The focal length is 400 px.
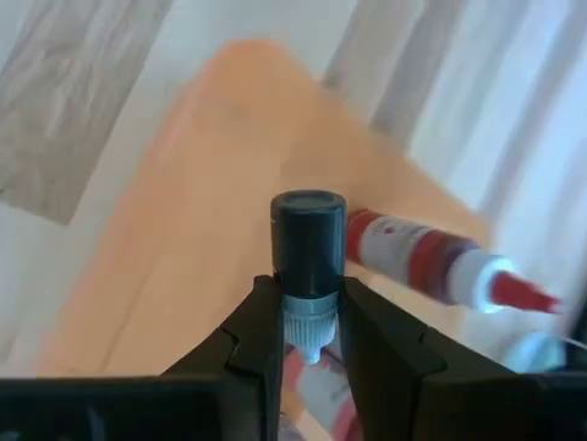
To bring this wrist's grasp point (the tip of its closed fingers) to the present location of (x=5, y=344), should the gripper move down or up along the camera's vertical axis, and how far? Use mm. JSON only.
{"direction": "down", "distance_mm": 37}

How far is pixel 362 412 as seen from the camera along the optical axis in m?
0.085

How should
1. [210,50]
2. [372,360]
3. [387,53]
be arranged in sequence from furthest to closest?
[387,53] > [210,50] > [372,360]

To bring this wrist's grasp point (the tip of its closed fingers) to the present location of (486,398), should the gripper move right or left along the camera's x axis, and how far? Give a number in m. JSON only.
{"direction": "right", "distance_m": 0.017}

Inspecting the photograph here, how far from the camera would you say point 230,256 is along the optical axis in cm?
22.0

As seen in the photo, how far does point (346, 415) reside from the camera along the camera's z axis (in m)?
0.197

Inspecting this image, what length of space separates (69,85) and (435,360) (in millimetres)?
175

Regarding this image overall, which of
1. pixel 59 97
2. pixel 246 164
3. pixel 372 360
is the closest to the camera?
pixel 372 360

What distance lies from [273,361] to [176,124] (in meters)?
0.149

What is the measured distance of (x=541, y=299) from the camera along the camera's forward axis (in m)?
0.166

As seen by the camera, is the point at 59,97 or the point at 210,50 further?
the point at 210,50

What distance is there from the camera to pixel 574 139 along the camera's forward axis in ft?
1.221

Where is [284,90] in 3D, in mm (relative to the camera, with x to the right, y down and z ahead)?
(-5, -71, 217)

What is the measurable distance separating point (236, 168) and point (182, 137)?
33mm

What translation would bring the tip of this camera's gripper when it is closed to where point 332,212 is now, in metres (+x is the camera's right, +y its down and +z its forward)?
(0.004, -0.021, -0.017)

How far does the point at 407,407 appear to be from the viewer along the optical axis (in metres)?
0.064

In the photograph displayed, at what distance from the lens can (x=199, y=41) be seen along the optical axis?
18.9 centimetres

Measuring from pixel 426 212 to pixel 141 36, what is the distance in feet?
0.710

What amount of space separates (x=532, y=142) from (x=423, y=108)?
0.132 metres

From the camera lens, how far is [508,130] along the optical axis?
32.2 cm

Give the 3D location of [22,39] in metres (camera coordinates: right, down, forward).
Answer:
(-0.109, -0.073, 0.154)

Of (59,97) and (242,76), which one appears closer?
(59,97)

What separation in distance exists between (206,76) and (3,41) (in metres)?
0.084

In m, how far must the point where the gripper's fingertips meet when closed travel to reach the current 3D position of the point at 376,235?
0.125

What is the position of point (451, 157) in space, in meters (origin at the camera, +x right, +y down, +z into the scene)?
(0.115, -0.046, 0.296)

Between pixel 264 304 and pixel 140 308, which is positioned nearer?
pixel 264 304

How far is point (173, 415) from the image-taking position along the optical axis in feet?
0.116
